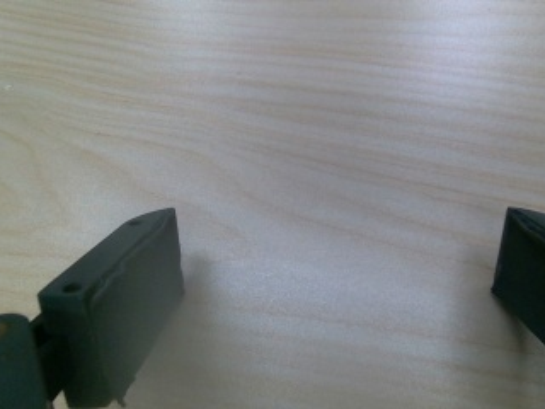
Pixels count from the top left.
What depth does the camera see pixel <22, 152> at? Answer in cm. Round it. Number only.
13

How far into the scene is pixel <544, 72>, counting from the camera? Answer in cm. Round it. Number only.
13

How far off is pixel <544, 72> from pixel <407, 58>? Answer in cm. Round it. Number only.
5

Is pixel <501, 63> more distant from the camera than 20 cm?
No

